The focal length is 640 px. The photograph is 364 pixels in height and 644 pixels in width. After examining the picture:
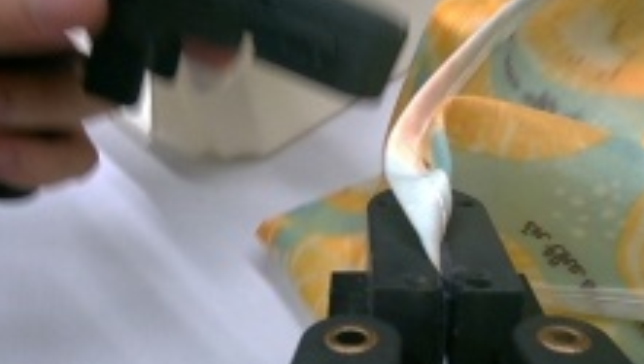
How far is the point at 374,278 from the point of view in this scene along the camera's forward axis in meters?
0.081

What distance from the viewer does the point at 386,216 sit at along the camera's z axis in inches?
4.07

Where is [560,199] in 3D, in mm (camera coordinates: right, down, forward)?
(56, 4, 144)

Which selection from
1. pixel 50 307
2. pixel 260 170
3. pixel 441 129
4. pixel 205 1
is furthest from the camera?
pixel 260 170

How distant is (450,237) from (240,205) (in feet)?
0.743

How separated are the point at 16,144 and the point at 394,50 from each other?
121 mm

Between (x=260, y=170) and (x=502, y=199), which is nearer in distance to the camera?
(x=502, y=199)

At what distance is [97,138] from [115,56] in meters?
0.205

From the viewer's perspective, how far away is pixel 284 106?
1.047 feet

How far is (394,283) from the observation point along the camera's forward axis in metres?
0.079

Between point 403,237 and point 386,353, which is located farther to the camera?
point 403,237

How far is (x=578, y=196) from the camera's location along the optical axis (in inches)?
5.66

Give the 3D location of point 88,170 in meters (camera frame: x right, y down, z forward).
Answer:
(-0.079, -0.004, 0.222)

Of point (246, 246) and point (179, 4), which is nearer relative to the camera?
point (179, 4)

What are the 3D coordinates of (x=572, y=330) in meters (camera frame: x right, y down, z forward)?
(0.029, 0.017, 0.070)

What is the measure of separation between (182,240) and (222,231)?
0.019 m

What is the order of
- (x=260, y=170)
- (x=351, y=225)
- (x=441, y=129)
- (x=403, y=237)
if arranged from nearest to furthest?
(x=403, y=237) → (x=441, y=129) → (x=351, y=225) → (x=260, y=170)

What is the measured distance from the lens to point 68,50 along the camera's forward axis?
20.2 centimetres

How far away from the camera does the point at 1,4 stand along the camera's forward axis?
0.163 meters

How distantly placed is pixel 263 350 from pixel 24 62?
129 millimetres

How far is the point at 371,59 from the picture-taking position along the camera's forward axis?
0.176 m

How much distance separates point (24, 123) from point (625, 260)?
17.5 cm

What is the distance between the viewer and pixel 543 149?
14.1 cm
